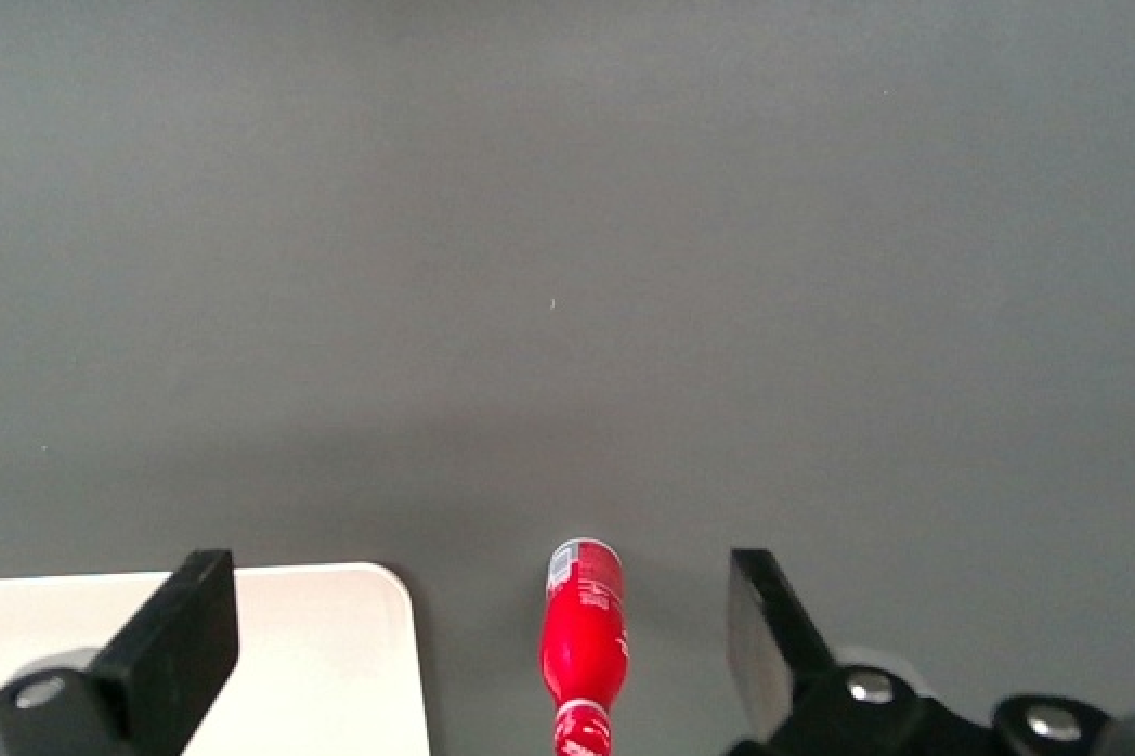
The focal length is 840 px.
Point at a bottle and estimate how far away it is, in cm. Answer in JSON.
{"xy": [585, 629], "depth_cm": 48.0}
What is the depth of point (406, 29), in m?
0.554
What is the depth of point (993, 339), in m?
0.553
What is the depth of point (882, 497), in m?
0.570
